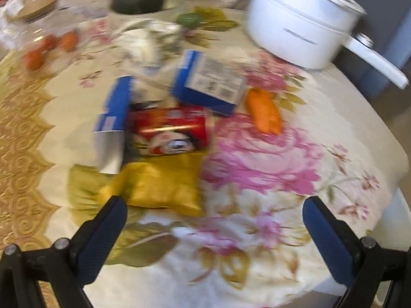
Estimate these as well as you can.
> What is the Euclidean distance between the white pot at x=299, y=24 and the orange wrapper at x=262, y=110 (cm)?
Roughly 19 cm in a straight line.
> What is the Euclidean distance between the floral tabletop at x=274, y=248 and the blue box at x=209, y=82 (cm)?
Roughly 20 cm in a straight line.
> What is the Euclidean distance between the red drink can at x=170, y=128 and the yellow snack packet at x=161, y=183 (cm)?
Roughly 6 cm in a straight line.
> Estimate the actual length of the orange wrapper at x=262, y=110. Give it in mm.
73 mm end to end.
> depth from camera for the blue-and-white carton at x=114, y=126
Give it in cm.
I'd say 15 cm.
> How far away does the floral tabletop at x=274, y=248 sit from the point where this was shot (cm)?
Close to 20 cm.
